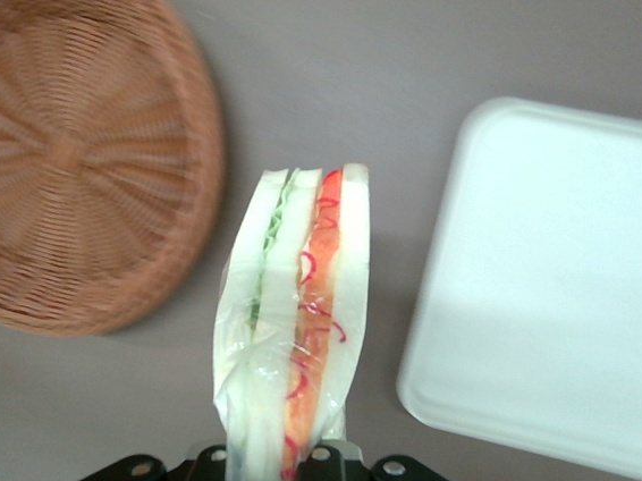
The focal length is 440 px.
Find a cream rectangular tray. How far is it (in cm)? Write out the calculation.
Position in the image: (563, 284)
Edges: (531, 452), (616, 117)
Size in pixels = sqrt((616 - 531)^2 + (452 - 117)^2) = 346 px
Actual size: about 27.6 cm
Depth = focal length * actual size / size in pixels = 440 * 27.6 / 346 = 35.1 cm
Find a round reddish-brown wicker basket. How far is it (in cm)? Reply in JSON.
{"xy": [62, 169], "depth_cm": 37.6}
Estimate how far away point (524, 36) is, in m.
0.323
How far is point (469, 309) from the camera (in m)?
0.361
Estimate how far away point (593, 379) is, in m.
0.357
